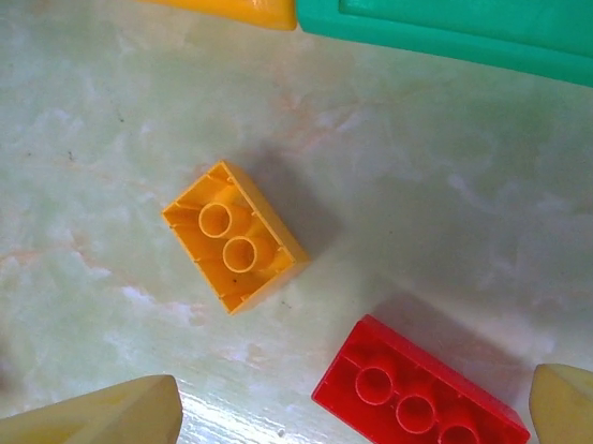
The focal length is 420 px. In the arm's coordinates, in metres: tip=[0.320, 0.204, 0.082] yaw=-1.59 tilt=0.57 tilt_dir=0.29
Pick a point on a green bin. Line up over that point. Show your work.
Green bin: pixel (493, 11)
Going straight down, the gripper lands at: (381, 347)
Error right in the picture ≈ 0.039 m
Error up in the picture ≈ 0.101 m
Picture right, in the arm's axes = (cos(yaw), sin(yaw)) = (cos(-1.59), sin(-1.59)) = (-0.019, -1.000)
Picture up, in the arm's axes = (-sin(yaw), cos(yaw)) = (1.000, -0.019)
Move = error right * picture right + error up * picture up = 0.039 * (-0.019, -1.000) + 0.101 * (1.000, -0.019) = (0.100, -0.041) m
New position = tip + move = (0.320, 0.204) + (0.100, -0.041) = (0.420, 0.163) m
Distance to move = sqrt(0.100^2 + (-0.041)^2) = 0.108 m
Already lined up (within 0.02 m)? 0.108 >= 0.02, so no
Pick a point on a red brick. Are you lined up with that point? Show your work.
Red brick: pixel (420, 402)
Going straight down, the gripper lands at: (381, 347)
Error right in the picture ≈ 0.012 m
Error up in the picture ≈ -0.019 m
Picture right, in the arm's axes = (cos(yaw), sin(yaw)) = (cos(-1.59), sin(-1.59)) = (-0.019, -1.000)
Picture up, in the arm's axes = (-sin(yaw), cos(yaw)) = (1.000, -0.019)
Move = error right * picture right + error up * picture up = 0.012 * (-0.019, -1.000) + (-0.019) * (1.000, -0.019) = (-0.019, -0.012) m
New position = tip + move = (0.320, 0.204) + (-0.019, -0.012) = (0.301, 0.192) m
Distance to move = sqrt((-0.019)^2 + (-0.012)^2) = 0.022 m
Lined up (within 0.02 m)? 0.022 >= 0.02, so no
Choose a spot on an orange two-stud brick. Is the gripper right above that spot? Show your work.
Orange two-stud brick: pixel (234, 236)
Going straight down, the gripper lands at: (381, 347)
Error right in the picture ≈ -0.054 m
Error up in the picture ≈ 0.040 m
Picture right, in the arm's axes = (cos(yaw), sin(yaw)) = (cos(-1.59), sin(-1.59)) = (-0.019, -1.000)
Picture up, in the arm's axes = (-sin(yaw), cos(yaw)) = (1.000, -0.019)
Move = error right * picture right + error up * picture up = -0.054 * (-0.019, -1.000) + 0.040 * (1.000, -0.019) = (0.041, 0.053) m
New position = tip + move = (0.320, 0.204) + (0.041, 0.053) = (0.361, 0.257) m
Distance to move = sqrt(0.041^2 + 0.053^2) = 0.067 m
Lined up (within 0.02 m)? 0.067 >= 0.02, so no
